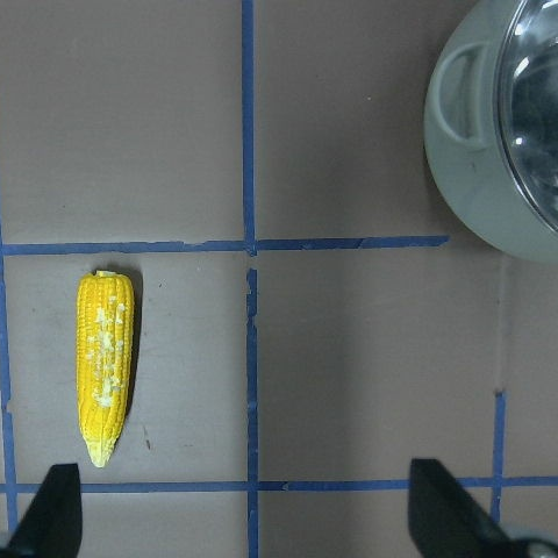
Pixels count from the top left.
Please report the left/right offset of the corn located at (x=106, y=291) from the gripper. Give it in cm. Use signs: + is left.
9.4

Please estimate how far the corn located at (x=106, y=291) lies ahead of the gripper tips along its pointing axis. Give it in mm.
316

